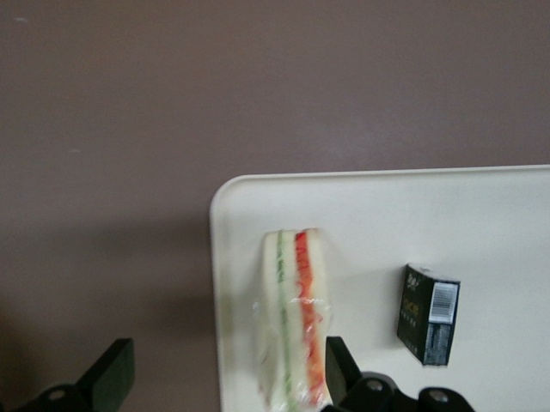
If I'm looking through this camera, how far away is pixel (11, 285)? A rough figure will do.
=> About 12 inches
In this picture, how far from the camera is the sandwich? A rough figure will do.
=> About 10 inches
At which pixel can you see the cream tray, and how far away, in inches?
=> (388, 222), 12 inches
